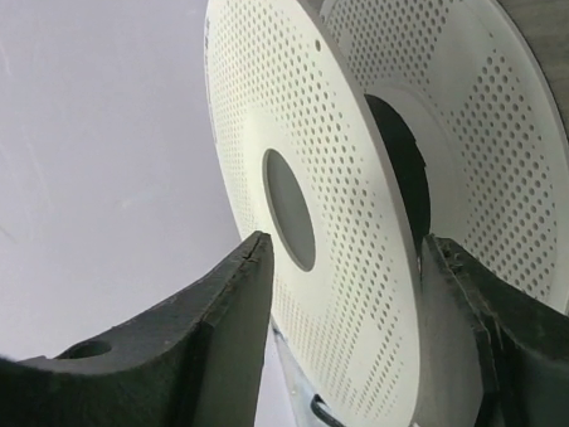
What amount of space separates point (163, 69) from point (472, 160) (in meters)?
0.40

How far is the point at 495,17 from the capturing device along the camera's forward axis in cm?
16.8

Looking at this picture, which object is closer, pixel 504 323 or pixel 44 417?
pixel 44 417

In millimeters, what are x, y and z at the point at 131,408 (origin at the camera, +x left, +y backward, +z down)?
(14, -54, 18)

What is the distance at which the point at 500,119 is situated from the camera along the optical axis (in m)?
0.18

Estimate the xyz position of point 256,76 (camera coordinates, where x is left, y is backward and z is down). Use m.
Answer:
(0.010, -0.194, -0.049)

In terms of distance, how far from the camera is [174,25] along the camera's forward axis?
528 mm

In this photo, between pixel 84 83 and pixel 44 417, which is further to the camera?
pixel 84 83

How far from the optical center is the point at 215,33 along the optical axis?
22.1cm

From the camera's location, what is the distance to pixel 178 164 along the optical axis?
1.838 ft

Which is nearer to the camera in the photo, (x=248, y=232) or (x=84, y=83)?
(x=248, y=232)

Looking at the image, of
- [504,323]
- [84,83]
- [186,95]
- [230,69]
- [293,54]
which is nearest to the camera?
[504,323]

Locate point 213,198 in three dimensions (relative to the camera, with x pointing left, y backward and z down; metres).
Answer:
(0.071, -0.582, -0.016)

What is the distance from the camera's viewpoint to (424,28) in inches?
8.09

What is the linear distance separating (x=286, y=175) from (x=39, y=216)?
38.6 centimetres

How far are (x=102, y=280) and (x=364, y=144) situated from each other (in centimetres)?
47.2

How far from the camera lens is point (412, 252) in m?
0.14

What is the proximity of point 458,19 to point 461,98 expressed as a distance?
2.9 cm

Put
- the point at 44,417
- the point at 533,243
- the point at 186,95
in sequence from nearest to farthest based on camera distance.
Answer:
1. the point at 44,417
2. the point at 533,243
3. the point at 186,95

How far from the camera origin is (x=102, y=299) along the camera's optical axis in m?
0.56

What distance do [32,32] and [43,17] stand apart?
1.6 centimetres

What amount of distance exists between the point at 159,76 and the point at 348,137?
426 millimetres

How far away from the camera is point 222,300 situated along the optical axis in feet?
0.33
